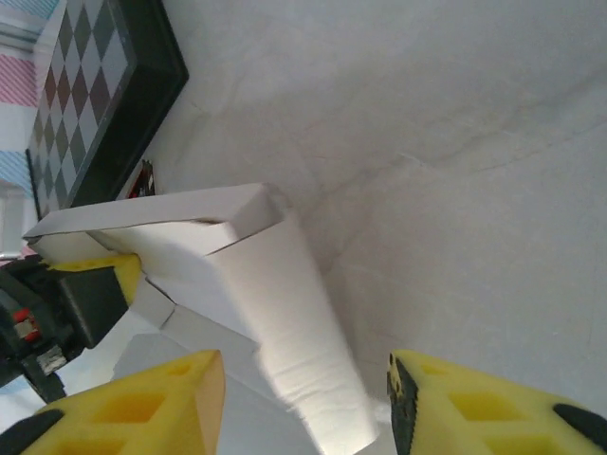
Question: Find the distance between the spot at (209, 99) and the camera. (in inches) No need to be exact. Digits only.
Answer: 11

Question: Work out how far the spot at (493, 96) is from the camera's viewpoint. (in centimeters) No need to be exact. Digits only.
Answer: 15

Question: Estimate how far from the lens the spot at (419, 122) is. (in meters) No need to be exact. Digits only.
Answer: 0.17

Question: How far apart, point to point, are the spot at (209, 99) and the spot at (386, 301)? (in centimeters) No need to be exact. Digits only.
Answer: 20

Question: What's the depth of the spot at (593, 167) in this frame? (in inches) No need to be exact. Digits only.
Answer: 5

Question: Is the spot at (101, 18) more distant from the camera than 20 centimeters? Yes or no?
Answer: Yes

